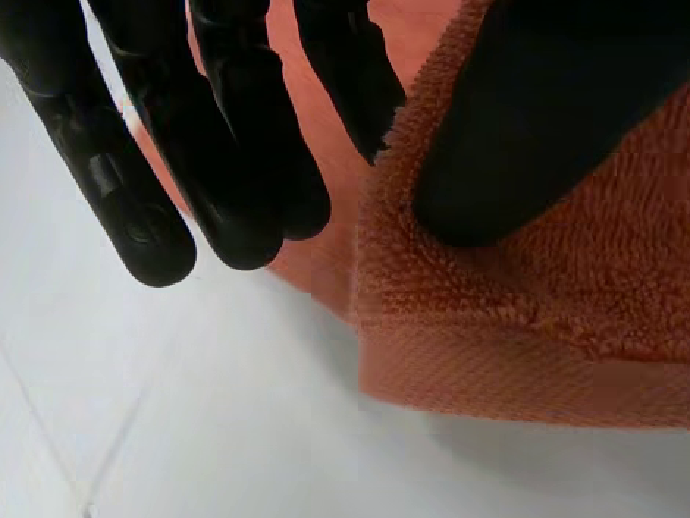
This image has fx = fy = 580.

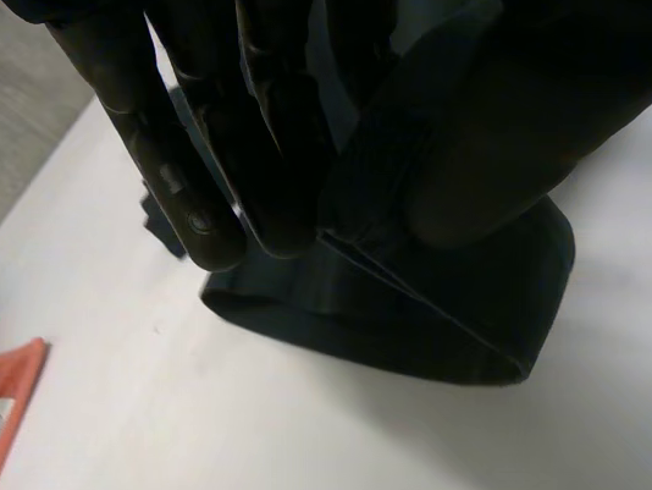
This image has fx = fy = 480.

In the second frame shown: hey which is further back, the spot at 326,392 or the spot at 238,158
the spot at 326,392
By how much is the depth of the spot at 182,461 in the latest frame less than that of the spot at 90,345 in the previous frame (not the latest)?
8.4 cm
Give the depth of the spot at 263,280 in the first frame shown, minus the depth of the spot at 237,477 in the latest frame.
3.8 cm
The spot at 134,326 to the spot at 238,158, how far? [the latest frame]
24.3 cm
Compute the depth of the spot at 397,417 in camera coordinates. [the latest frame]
17.9 cm
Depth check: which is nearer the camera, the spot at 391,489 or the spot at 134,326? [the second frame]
the spot at 391,489
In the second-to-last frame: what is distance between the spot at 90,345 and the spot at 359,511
19.9 cm
